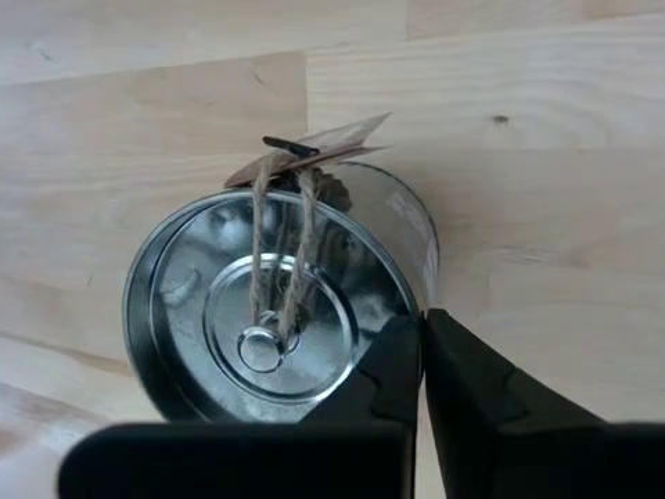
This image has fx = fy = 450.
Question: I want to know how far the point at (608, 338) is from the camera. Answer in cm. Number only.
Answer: 16.8

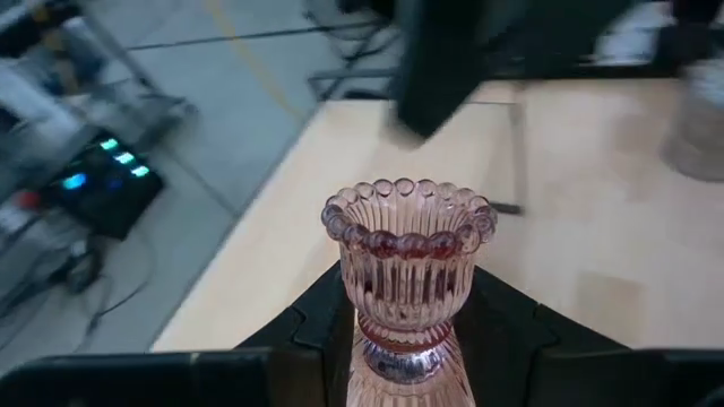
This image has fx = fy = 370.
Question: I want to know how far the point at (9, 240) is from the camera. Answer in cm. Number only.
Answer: 200.7

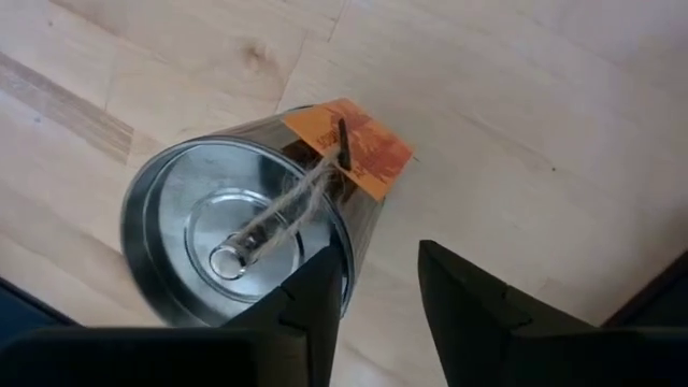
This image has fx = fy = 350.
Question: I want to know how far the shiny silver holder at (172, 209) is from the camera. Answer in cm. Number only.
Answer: 11.1

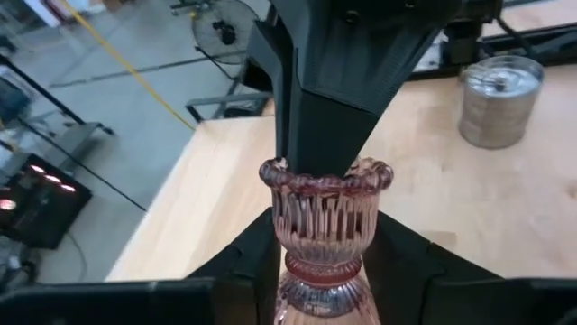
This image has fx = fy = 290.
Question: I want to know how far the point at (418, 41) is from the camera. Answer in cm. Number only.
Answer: 9.1

